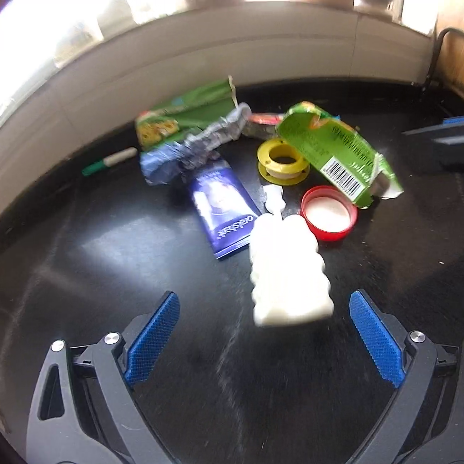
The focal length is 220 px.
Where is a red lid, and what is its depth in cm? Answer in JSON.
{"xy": [329, 214], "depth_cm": 20.1}
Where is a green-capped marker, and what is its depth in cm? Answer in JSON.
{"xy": [107, 162], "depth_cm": 23.3}
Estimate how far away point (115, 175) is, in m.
0.240
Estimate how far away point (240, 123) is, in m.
0.222
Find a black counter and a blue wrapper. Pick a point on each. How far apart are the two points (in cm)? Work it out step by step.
Black counter: pixel (82, 271), depth ≈ 18.5 cm
Blue wrapper: pixel (222, 210), depth ≈ 20.5 cm
Difference in the image plane ≈ 17.4 cm
Depth difference = 20.5 - 18.5 = 2.0 cm
Total distance = √(difference in the image plane² + depth difference²) = √(17.4² + 2.0²) = 17.5 cm
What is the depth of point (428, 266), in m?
0.190
